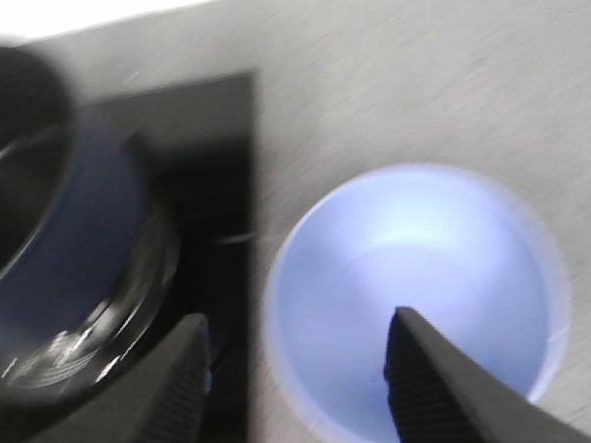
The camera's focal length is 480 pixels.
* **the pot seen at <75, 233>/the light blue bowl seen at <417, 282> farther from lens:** The light blue bowl
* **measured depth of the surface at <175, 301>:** 366 millimetres
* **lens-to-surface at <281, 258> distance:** 291 millimetres
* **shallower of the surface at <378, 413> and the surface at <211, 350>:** The surface at <378, 413>
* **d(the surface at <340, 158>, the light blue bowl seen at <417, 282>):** 120 millimetres
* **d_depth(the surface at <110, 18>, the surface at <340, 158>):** 130 millimetres
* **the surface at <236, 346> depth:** 341 millimetres
